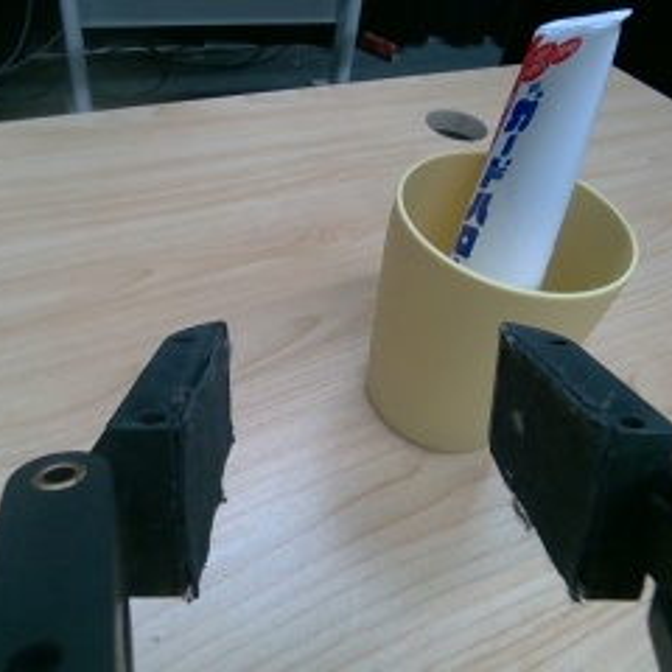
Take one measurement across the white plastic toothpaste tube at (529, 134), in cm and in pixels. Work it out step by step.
Actual size ≈ 3.1 cm
Endpoints: (500, 124), (582, 153)
Apparent size = √((582 - 500)² + (153 - 124)²) = 87 px
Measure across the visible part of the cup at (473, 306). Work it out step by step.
Actual size ≈ 7.0 cm
Endpoints: (382, 278), (580, 339)
Apparent size = √((580 - 382)² + (339 - 278)²) = 207 px
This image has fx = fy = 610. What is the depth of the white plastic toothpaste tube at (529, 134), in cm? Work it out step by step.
Depth = focal length × actual size / apparent size = 610 × 3.1 / 87 = 21.7 cm
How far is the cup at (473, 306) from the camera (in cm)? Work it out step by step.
Depth = focal length × actual size / apparent size = 610 × 7.0 / 207 = 20.6 cm
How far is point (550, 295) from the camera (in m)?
0.184
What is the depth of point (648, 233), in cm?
40.2
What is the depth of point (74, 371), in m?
0.268
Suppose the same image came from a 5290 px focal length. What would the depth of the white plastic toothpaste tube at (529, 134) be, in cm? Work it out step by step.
Depth = focal length × actual size / apparent size = 5290 × 3.1 / 87 = 188.5 cm
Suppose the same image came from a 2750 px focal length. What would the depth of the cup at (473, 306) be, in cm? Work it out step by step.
Depth = focal length × actual size / apparent size = 2750 × 7.0 / 207 = 93.0 cm
